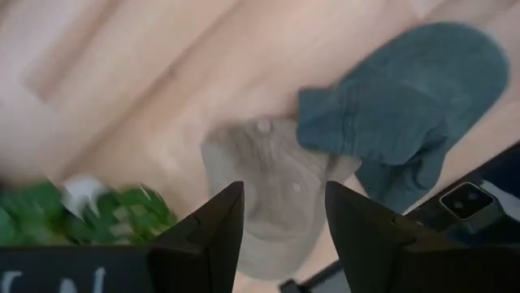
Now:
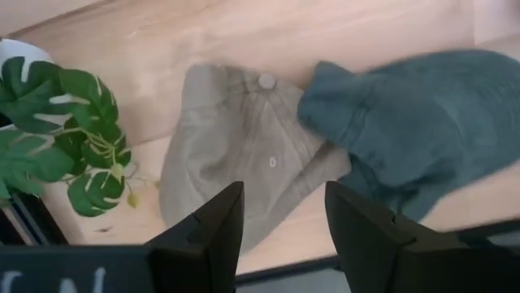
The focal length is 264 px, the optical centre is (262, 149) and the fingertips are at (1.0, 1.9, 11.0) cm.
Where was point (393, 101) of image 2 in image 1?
[370, 101]
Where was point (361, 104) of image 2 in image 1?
[345, 114]
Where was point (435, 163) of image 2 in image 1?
[426, 135]
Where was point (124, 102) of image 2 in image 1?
[162, 187]
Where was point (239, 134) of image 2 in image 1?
[261, 174]
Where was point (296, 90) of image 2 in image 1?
[290, 123]
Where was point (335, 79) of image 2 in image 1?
[316, 102]
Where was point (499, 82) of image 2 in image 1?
[450, 47]
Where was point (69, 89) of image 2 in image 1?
[124, 203]
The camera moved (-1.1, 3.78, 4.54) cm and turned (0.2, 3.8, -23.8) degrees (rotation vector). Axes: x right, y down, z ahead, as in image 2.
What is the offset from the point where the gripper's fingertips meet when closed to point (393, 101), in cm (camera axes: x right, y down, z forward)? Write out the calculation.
Match in image 1: (370, 101)
Lens distortion: small
With the camera's turn undone = (370, 101) rotated by (-0.2, -3.8, 23.8) degrees = (360, 146)
Shift in y = 146 - 101 = 45 px
Pixels from centre = 146 - 149 = -3 px
Depth = (focal length · move down - pixels from centre · move ahead) / shift = (264 · 3.78 - (-3) · 4.54) / 45 = (997.92 - (-13.62)) / 45 = 1011.54 / 45 = 22.5 cm
Right of the camera ≈ 11.4 cm
Down from the camera ≈ -4.1 cm
From the fingertips = (right, down, depth) - fingertips = (11.4, -4.1, 22.5) - (1.0, 1.9, 11.0) = (10.4, -6.0, 11.5) cm
Between the fingers? no
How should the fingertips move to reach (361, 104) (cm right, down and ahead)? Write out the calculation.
Match in image 1: (345, 114)
Lens distortion: small
With the camera's turn undone = (345, 114) rotated by (-0.2, -3.8, 23.8) degrees = (333, 148)
Shift in y = 148 - 104 = 44 px
Pixels from centre = 148 - 149 = -1 px
Depth = (focal length · move down - pixels from centre · move ahead) / shift = (264 · 3.78 - (-1) · 4.54) / 44 = (997.92 - (-4.54)) / 44 = 1002.46 / 44 = 22.8 cm
Right of the camera = (x - centre x) · depth / focal length = (361 - 262) · 22.8 / 264 = 8.6 cm
Down from the camera = (y - centre y) · depth / focal length = (104 - 149) · 22.8 / 264 = -3.9 cm
From the fingertips = (right, down, depth) - fingertips = (8.6, -3.9, 22.8) - (1.0, 1.9, 11.0) = (7.6, -5.8, 11.8) cm
Between the fingers? no
